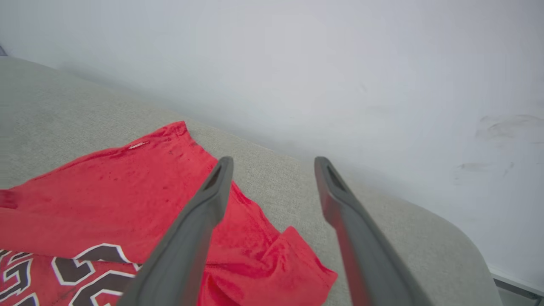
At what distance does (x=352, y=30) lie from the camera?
0.321 m

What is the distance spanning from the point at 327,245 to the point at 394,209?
0.144 meters

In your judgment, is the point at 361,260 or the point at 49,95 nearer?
the point at 361,260

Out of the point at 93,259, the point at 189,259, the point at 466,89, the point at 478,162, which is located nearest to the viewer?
the point at 189,259

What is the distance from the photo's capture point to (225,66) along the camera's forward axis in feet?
1.423

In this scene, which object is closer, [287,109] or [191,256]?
[191,256]

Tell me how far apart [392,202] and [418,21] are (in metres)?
0.275

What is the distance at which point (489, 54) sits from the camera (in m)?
0.281

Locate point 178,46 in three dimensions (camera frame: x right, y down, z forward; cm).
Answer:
(-19.9, -22.6, 43.9)

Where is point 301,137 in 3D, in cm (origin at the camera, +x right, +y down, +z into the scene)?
(7.0, -3.2, 48.4)

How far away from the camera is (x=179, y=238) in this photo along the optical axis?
0.065 meters

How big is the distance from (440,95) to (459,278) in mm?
273

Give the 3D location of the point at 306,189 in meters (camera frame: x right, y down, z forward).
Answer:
(0.052, 0.057, 0.305)

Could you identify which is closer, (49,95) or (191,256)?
(191,256)

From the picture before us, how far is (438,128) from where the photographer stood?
0.370 metres

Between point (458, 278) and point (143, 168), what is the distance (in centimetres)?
43.3

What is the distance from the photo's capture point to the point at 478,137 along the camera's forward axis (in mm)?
355

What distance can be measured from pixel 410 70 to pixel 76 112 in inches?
21.82

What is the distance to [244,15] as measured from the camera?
359 mm

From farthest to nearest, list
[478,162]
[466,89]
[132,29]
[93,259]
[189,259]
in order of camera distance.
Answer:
[132,29] > [478,162] > [466,89] > [93,259] > [189,259]

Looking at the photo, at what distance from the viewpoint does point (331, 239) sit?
25.3 centimetres

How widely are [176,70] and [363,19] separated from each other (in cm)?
40.1

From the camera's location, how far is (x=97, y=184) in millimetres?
242
